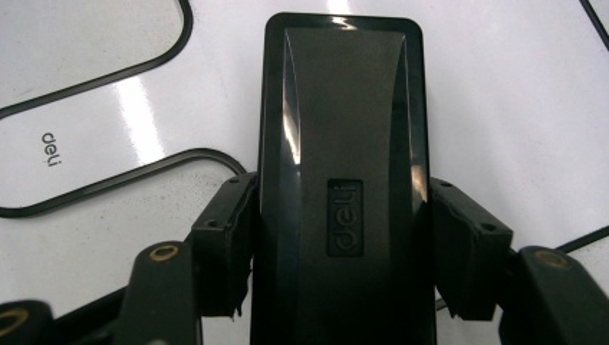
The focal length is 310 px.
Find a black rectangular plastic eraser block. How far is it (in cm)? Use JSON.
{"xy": [343, 255], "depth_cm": 7.5}
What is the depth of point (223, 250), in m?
0.06
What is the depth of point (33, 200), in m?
0.11
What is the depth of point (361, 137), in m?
0.08
